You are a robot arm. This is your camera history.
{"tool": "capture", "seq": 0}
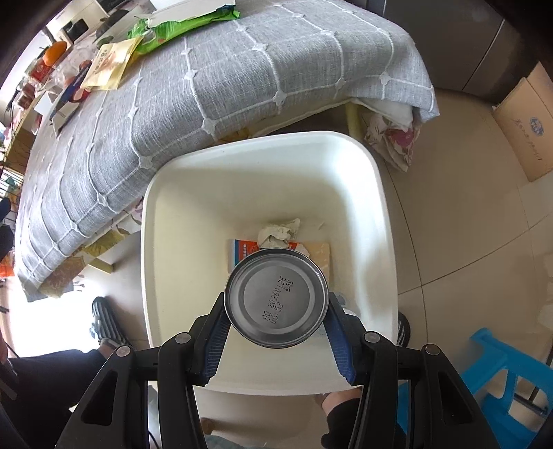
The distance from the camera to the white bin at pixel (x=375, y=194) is 6.3 inches.
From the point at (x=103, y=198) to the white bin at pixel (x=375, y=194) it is 10.6 inches.
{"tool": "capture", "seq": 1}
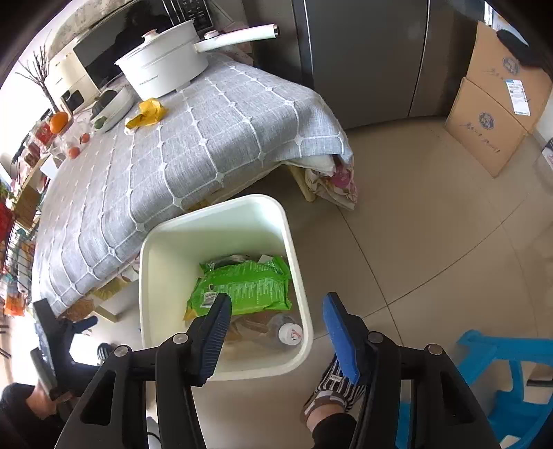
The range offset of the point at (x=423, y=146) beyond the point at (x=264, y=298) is 11.2 inches.
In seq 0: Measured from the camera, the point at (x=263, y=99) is 6.3 inches away.
